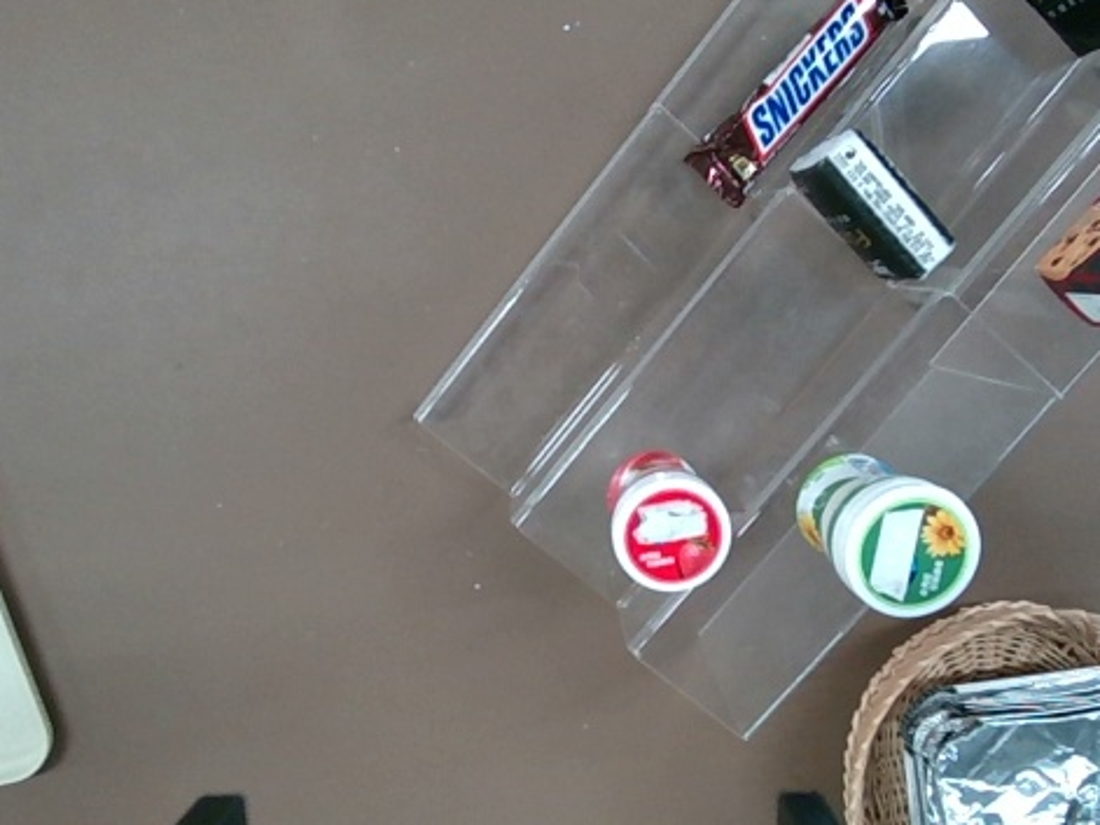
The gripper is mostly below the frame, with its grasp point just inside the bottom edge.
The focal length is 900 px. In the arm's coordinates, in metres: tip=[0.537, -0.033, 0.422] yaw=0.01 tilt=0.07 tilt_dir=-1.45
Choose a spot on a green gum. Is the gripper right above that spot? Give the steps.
Green gum: at (890, 536)
Spot straight below the gripper: (556, 441)
Error right in the image ≈ 0.134 m
Error up in the image ≈ -0.006 m
Image right, in the arm's axes = (cos(yaw), sin(yaw)) = (cos(0.01), sin(0.01)) = (1.000, 0.010)
Image up, in the arm's axes = (-sin(yaw), cos(yaw)) = (-0.010, 1.000)
Move = error right × image right + error up × image up = 0.134 × (1.000, 0.010) + (-0.006) × (-0.010, 1.000) = (0.134, -0.005) m
Target = tip + move = (0.537, -0.033) + (0.134, -0.005) = (0.671, -0.038) m
Length of the move = √(0.134² + (-0.005)²) = 0.134 m
Lined up (within 0.02 m)? 0.134 ≥ 0.02, so no
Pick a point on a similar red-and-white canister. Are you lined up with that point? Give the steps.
Similar red-and-white canister: at (669, 524)
Spot straight below the gripper: (556, 441)
Error right in the image ≈ 0.054 m
Error up in the image ≈ -0.015 m
Image right, in the arm's axes = (cos(yaw), sin(yaw)) = (cos(0.01), sin(0.01)) = (1.000, 0.010)
Image up, in the arm's axes = (-sin(yaw), cos(yaw)) = (-0.010, 1.000)
Move = error right × image right + error up × image up = 0.054 × (1.000, 0.010) + (-0.015) × (-0.010, 1.000) = (0.054, -0.014) m
Target = tip + move = (0.537, -0.033) + (0.054, -0.014) = (0.591, -0.047) m
Length of the move = √(0.054² + (-0.014)²) = 0.056 m
Lined up (within 0.02 m)? 0.056 ≥ 0.02, so no
